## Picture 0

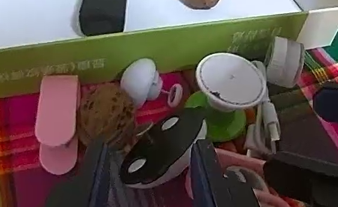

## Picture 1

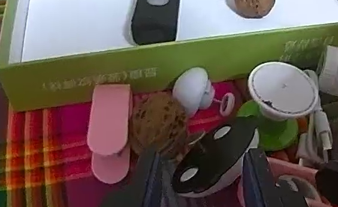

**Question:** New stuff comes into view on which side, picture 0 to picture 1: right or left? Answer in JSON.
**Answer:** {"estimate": "left"}

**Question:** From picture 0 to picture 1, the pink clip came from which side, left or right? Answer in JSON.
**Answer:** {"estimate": "left"}

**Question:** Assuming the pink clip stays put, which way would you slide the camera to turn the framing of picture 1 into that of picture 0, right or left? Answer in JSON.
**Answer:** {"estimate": "right"}

